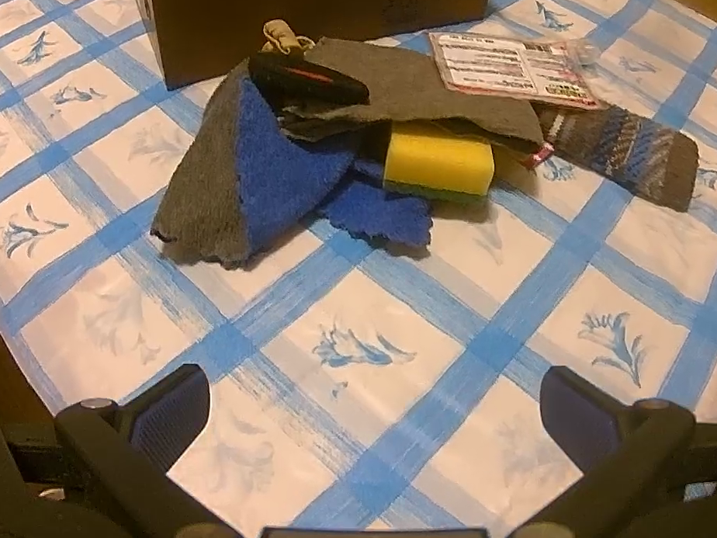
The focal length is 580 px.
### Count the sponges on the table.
There is one sponge.

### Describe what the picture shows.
A gripper's two fingers reach over a table with a blue-and-white checked floral cloth, where grey and blue fabric pieces, a sponge, a printed packet and a patterned knitted item lie in front of a brown box.

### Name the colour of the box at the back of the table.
Brown

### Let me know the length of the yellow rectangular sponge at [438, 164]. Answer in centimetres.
7.3 cm.

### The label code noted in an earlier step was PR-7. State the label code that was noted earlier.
The label code noted earlier was PR-7.

